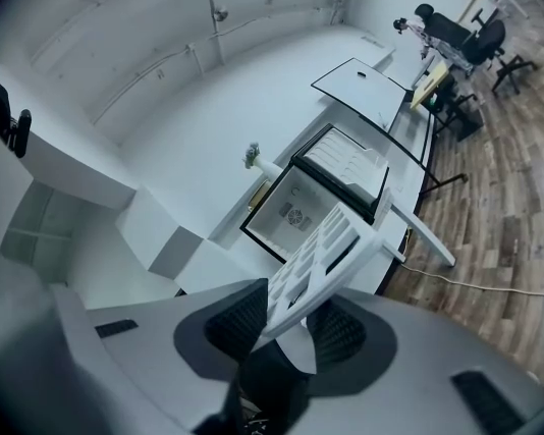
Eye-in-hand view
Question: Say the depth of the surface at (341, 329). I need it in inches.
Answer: 2.6in.

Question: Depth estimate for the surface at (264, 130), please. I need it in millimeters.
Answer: 1203mm.

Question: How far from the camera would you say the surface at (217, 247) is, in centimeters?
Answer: 108.2cm.

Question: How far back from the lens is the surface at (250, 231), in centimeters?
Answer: 69.3cm.

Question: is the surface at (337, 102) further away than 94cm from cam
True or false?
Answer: True.

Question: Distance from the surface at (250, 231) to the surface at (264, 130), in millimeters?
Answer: 952mm.

